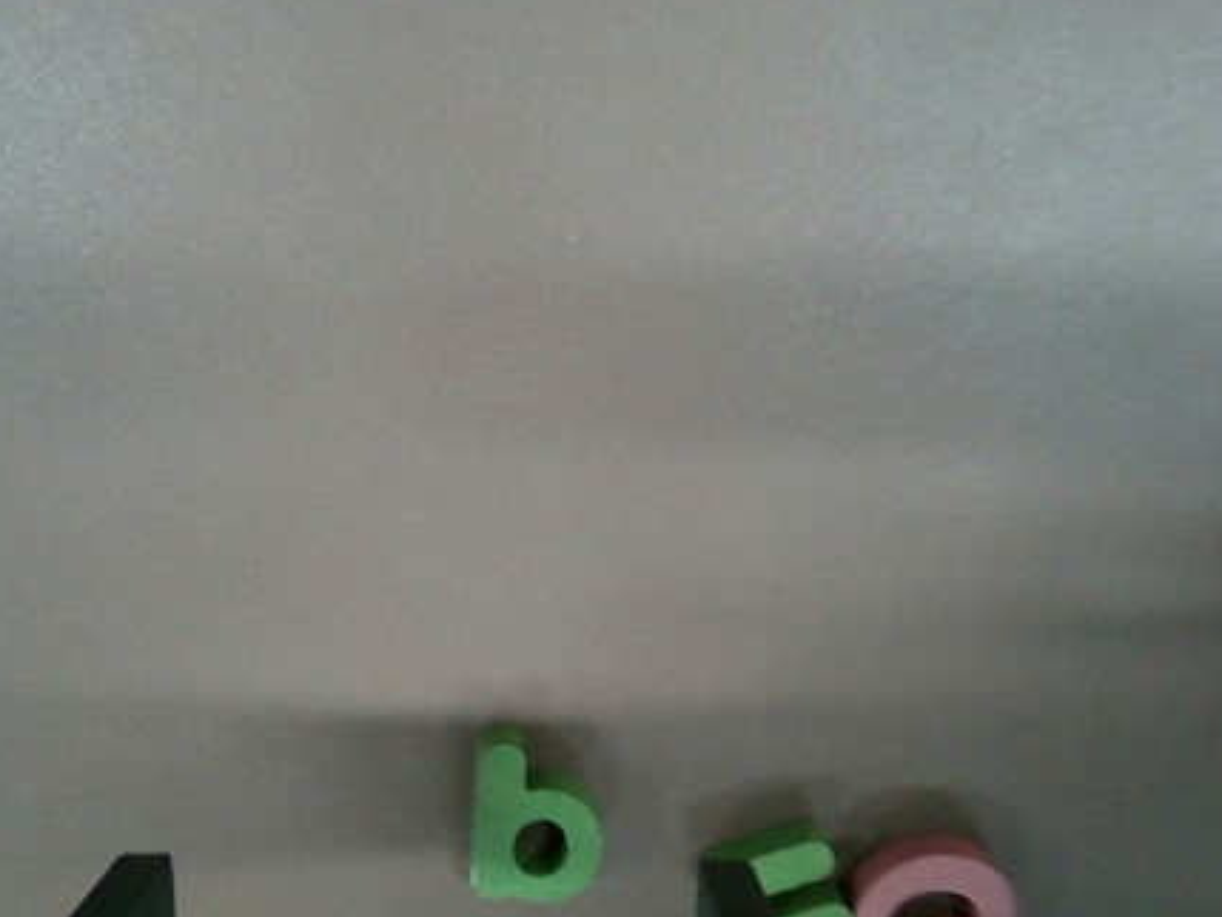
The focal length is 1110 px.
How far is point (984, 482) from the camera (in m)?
0.199
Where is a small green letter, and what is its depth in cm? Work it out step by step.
Location: (534, 850)
Edges: (475, 811), (597, 819)
Size in pixels = sqrt((597 - 475)^2 + (819 - 811)^2) = 122 px
True size: about 2.3 cm
Depth = focal length * true size / size in pixels = 1110 * 2.3 / 122 = 20.9 cm
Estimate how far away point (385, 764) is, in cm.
21.1
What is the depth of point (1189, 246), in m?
0.190
